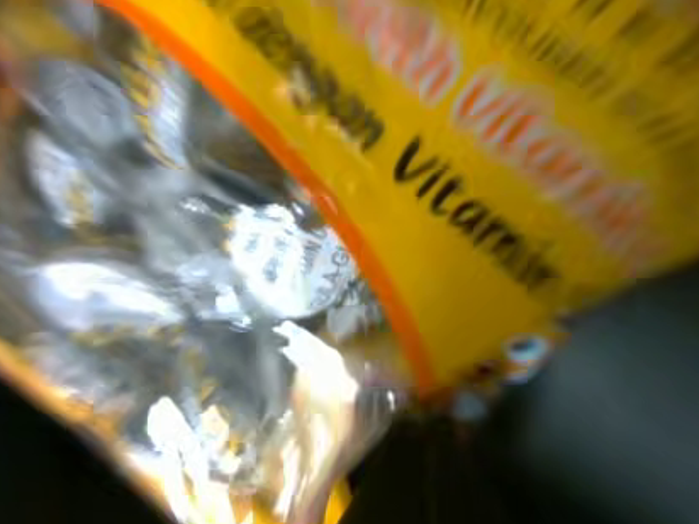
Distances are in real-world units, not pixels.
[INFO] the point at (514, 387) to the point at (560, 397) dist: 1.1cm
[INFO] depth of the point at (562, 467): 13.5cm
[INFO] the point at (560, 397) depth (from camera): 12.7cm
[INFO] depth at the point at (589, 367): 12.2cm
[INFO] the point at (669, 387) range from camera: 11.8cm
[INFO] the point at (608, 455) z distance from camera: 13.0cm
